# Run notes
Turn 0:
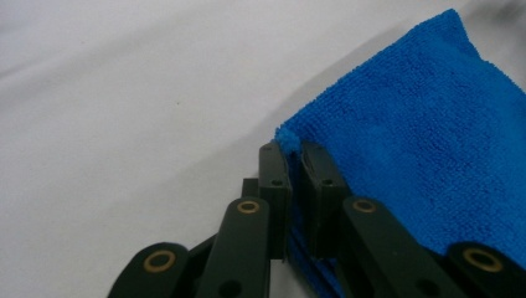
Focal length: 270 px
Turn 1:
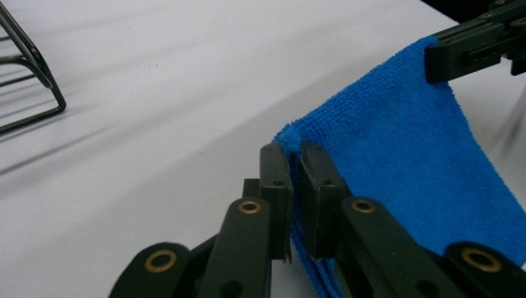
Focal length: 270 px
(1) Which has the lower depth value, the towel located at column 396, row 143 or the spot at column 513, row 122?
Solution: the towel located at column 396, row 143
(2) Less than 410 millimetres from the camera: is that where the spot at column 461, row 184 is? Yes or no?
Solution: yes
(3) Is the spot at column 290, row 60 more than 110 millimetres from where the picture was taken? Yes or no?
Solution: yes
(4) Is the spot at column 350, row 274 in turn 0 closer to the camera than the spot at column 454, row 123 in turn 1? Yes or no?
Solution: yes
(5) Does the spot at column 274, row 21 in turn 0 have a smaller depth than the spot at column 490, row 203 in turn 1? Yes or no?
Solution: yes
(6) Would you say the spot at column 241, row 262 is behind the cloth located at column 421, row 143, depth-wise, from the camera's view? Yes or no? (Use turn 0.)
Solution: no
